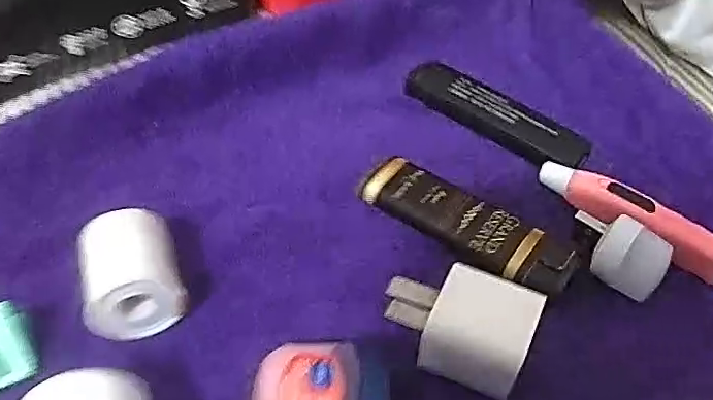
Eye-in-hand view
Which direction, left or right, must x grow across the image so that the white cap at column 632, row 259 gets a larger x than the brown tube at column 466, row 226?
right

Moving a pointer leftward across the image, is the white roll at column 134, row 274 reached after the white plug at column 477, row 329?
yes

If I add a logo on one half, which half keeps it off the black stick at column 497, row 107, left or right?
left

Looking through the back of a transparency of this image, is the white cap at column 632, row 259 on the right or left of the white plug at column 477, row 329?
left

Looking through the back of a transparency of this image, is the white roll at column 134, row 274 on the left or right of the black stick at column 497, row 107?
right

